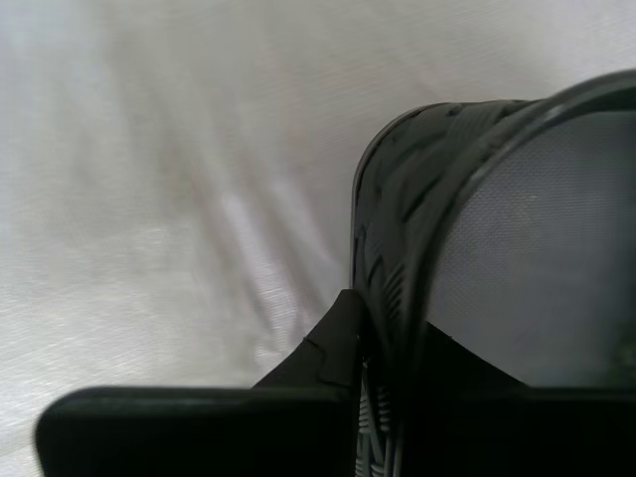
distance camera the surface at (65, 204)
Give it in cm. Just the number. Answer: 10.3
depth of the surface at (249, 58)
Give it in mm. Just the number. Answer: 112
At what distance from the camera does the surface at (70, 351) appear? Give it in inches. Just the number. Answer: 4.3
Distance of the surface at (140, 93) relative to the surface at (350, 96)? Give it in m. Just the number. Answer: 0.060
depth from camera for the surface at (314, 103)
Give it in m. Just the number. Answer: 0.118
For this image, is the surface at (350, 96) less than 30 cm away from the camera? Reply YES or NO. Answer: YES
